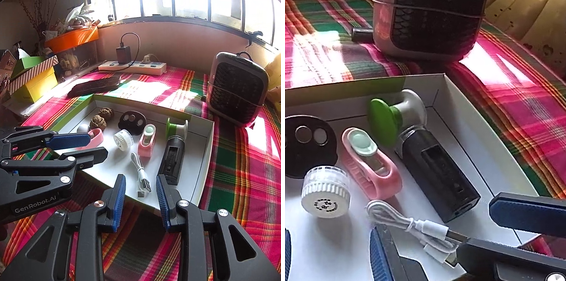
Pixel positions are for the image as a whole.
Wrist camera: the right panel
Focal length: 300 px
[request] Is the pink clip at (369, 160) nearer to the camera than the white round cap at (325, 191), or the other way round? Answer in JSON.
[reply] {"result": "white round cap"}
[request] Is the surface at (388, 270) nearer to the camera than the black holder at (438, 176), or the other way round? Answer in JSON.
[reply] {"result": "surface at (388, 270)"}
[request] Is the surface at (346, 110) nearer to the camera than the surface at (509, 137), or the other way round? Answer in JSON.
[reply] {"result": "surface at (346, 110)"}
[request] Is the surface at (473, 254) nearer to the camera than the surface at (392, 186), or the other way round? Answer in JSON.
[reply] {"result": "surface at (473, 254)"}
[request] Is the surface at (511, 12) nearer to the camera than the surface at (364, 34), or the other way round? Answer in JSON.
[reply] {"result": "surface at (364, 34)"}
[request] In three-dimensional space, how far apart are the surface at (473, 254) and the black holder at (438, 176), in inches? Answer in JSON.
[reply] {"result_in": 3}
